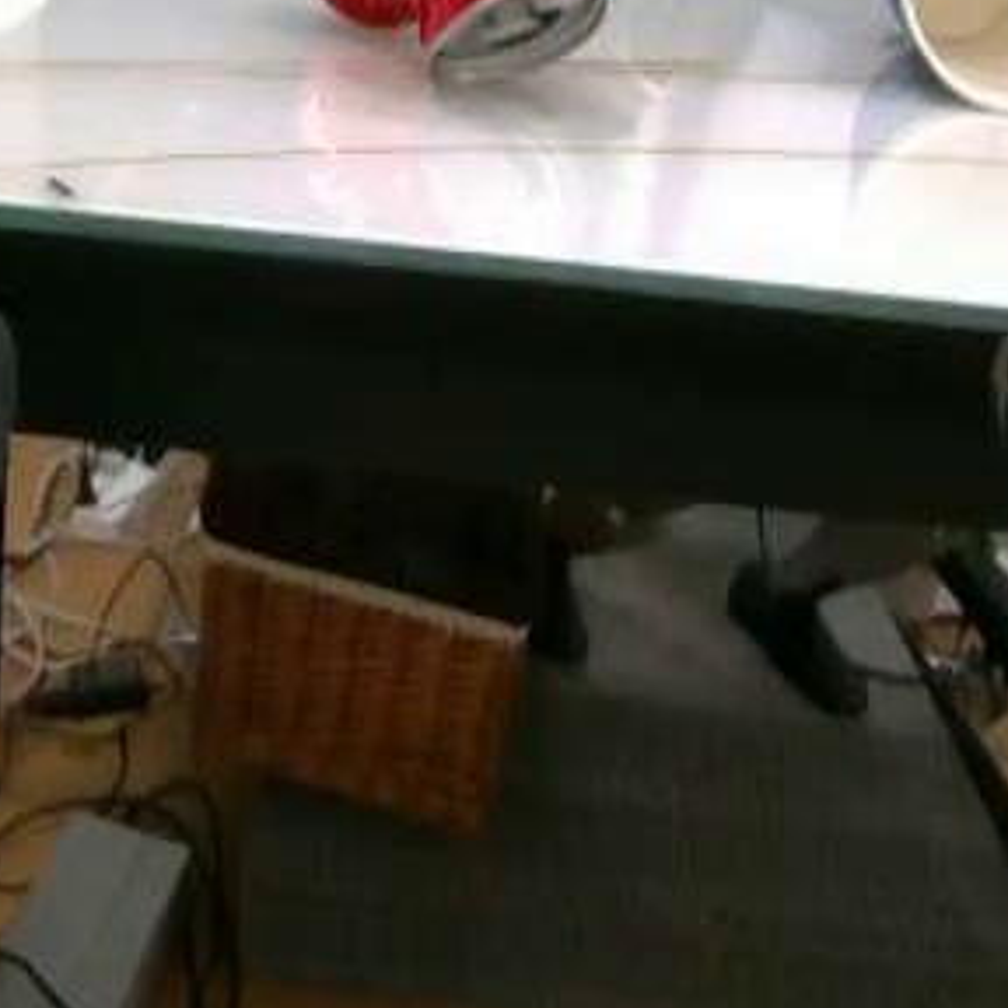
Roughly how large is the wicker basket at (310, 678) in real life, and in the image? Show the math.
Actual size ~ 28.9 cm
Edges: (204, 649), (507, 734)
Apparent size = sqrt((507 - 204)**2 + (734 - 649)**2) = 315 px
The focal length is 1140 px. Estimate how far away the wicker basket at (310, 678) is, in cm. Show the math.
Distance from the camera = focal length * actual size / apparent size = 1140 * 28.9 / 315 = 104.6 cm
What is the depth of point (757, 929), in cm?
103.5
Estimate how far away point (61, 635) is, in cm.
144.2
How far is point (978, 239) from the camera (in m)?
0.271
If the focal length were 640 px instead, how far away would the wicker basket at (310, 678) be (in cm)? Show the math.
Distance from the camera = focal length * actual size / apparent size = 640 * 28.9 / 315 = 58.7 cm
